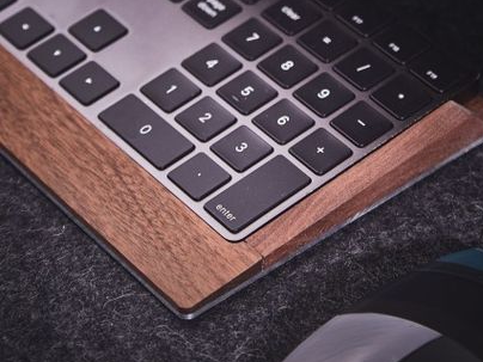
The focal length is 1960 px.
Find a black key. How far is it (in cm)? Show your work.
Position in the image: (257, 194)
Endpoints: (214, 218), (300, 170)
Span in the image = sqrt((300 - 214)^2 + (218 - 170)^2) = 98 px
Physical span: about 3.3 cm
Distance from the camera = focal length * physical span / span in the image = 1960 * 3.3 / 98 = 66.0 cm
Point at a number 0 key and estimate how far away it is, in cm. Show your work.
Position in the image: (146, 132)
Endpoints: (110, 106), (182, 157)
Span in the image = sqrt((182 - 110)^2 + (157 - 106)^2) = 88 px
Physical span: about 3.0 cm
Distance from the camera = focal length * physical span / span in the image = 1960 * 3.0 / 88 = 66.8 cm
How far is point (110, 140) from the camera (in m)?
0.674
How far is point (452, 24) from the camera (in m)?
0.746
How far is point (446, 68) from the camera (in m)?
0.697
